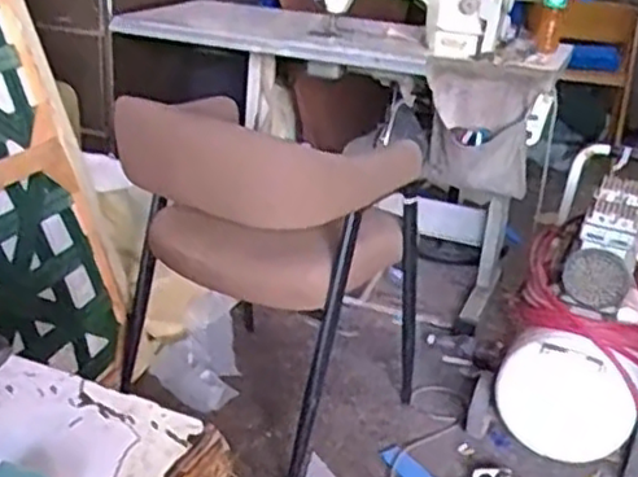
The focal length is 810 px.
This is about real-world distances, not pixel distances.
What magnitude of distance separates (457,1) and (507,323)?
33.55 inches

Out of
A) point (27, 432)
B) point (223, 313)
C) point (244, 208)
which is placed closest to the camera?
point (27, 432)

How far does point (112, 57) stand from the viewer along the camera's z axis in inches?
101.85

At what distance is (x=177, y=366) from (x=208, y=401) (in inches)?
7.13

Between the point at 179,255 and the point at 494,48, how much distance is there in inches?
39.45

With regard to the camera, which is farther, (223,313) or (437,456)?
(223,313)

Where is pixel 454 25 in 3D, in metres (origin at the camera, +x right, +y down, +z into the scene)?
(0.356, -0.560, 2.148)

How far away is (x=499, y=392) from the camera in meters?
1.722

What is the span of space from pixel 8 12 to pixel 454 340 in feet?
4.526

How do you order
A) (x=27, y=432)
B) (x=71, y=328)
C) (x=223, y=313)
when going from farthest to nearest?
(x=223, y=313) > (x=71, y=328) > (x=27, y=432)

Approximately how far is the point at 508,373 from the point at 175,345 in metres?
0.874

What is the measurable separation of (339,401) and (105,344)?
578 mm

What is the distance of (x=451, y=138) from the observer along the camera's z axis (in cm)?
203.0

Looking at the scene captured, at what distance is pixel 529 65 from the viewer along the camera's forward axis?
6.860 feet

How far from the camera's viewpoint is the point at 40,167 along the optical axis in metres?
1.821

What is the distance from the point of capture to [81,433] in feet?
1.872

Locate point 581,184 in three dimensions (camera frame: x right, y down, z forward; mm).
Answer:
(672, -138, 2094)

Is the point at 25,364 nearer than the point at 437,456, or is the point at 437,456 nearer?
the point at 25,364

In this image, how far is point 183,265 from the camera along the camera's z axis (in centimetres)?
174.7

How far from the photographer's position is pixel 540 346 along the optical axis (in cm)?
165.3

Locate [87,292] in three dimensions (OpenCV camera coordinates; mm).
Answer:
(-532, 124, 1866)

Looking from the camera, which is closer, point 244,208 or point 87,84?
point 244,208

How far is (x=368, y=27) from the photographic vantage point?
2394mm
